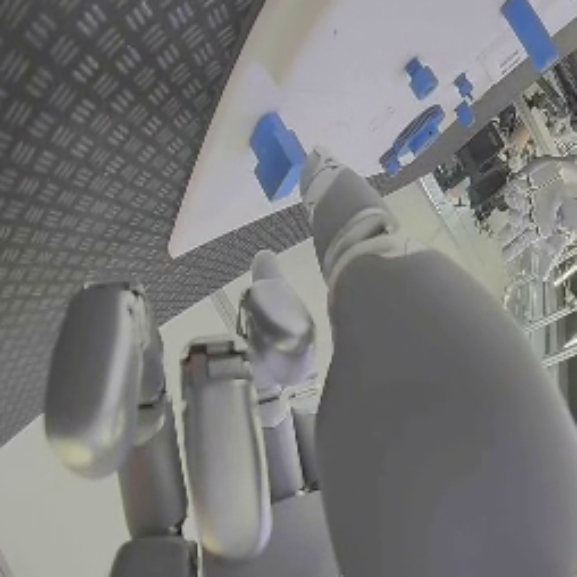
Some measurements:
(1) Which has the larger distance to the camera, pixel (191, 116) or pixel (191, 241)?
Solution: Pixel (191, 241)
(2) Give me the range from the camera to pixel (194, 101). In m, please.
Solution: Approximately 0.108 m
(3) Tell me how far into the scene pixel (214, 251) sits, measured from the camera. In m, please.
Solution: Approximately 0.248 m
